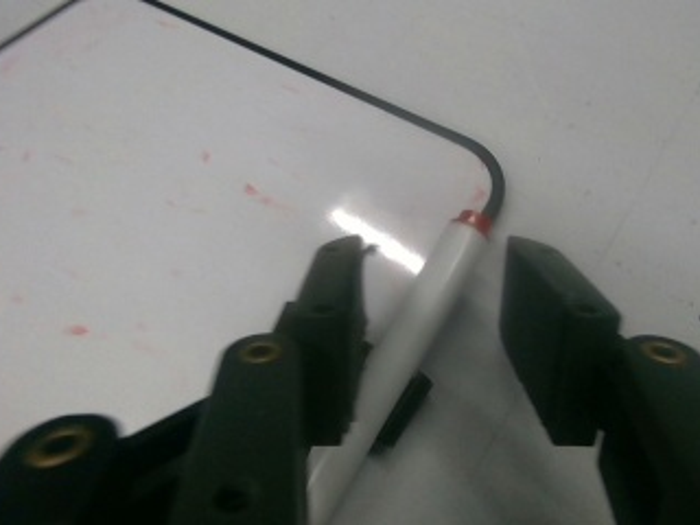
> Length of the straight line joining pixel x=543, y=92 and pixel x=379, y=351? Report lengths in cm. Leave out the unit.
9.9
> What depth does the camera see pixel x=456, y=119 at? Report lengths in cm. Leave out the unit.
14.6
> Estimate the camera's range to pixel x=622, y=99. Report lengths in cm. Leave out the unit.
13.9
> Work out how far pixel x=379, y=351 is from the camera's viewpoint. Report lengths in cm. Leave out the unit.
10.8
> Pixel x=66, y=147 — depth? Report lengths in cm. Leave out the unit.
16.5
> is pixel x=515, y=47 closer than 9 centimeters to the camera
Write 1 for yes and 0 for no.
0
